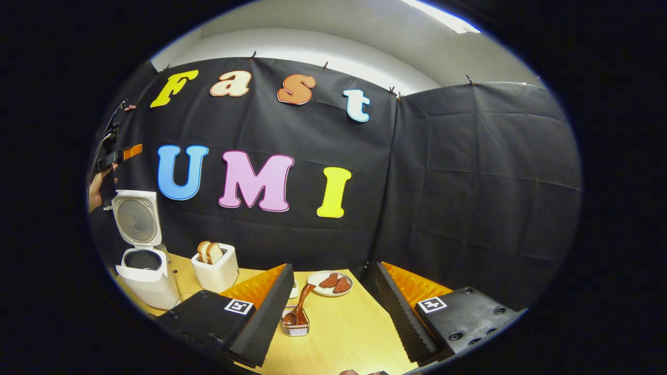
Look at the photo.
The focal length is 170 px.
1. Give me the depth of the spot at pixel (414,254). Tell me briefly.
Measured from the camera, the spot at pixel (414,254) is 76 centimeters away.
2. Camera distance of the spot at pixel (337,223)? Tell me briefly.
From the viewpoint of this photo, the spot at pixel (337,223) is 90 centimeters away.
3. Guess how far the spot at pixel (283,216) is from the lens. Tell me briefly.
In camera coordinates, the spot at pixel (283,216) has a depth of 79 centimeters.
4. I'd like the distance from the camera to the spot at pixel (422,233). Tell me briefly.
Seen from the camera, the spot at pixel (422,233) lies at a depth of 75 centimeters.
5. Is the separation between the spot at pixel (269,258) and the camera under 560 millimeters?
No
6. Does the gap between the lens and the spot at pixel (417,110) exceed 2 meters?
No
